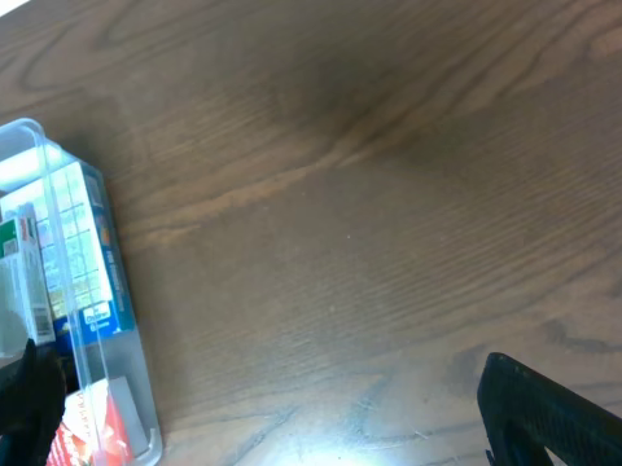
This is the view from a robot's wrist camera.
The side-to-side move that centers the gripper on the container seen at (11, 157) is 9.5 inches to the left.
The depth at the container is 15.1 inches.
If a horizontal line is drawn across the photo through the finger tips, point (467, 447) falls below it.
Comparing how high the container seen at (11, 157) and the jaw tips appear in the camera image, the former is higher.
